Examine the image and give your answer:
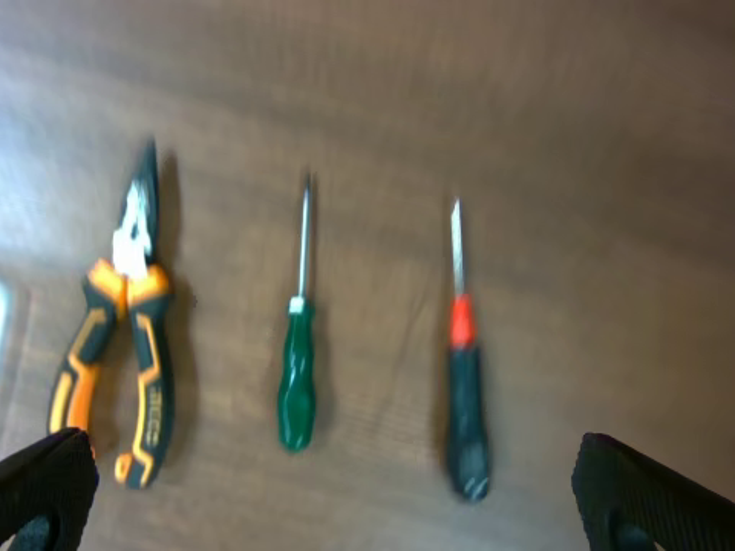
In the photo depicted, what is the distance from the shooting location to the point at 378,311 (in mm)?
256

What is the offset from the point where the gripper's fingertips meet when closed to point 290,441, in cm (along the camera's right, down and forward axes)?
(-3.0, 4.4, 13.7)

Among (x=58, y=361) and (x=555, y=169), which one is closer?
(x=58, y=361)

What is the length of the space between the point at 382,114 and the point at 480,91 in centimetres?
5.4

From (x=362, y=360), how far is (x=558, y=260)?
11.6 centimetres

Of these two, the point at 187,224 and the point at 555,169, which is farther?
the point at 555,169

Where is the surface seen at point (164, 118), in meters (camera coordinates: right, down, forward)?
(-0.104, -0.080, 0.247)

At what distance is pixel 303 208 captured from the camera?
0.826 feet

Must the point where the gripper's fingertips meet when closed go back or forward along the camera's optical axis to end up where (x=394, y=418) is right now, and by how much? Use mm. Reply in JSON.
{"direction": "forward", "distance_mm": 160}

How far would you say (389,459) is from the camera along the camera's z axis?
0.254 metres

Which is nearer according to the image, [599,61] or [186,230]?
[186,230]

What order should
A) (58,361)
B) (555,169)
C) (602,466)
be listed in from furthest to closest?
(555,169) > (58,361) > (602,466)

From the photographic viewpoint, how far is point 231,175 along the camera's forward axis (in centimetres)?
25.0

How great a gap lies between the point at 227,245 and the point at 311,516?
14.3 cm

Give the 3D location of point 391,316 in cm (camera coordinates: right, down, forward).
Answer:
(1.2, 2.1, 25.7)

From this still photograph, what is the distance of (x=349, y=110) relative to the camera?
0.259m

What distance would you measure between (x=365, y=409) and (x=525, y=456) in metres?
0.088

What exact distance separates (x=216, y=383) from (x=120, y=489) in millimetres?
70

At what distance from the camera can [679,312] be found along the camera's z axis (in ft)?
0.905

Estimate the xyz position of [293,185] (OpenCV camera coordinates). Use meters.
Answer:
(-0.038, -0.046, 0.254)

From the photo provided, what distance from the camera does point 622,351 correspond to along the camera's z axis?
0.271 metres

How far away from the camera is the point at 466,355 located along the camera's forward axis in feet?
0.802

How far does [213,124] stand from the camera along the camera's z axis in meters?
0.250

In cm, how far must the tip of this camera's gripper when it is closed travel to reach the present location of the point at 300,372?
14.3

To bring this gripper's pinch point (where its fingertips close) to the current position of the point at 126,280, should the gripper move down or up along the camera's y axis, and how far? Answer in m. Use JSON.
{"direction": "up", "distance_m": 0.032}

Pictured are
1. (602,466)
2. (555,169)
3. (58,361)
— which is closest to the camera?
(602,466)

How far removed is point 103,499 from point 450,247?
0.708ft
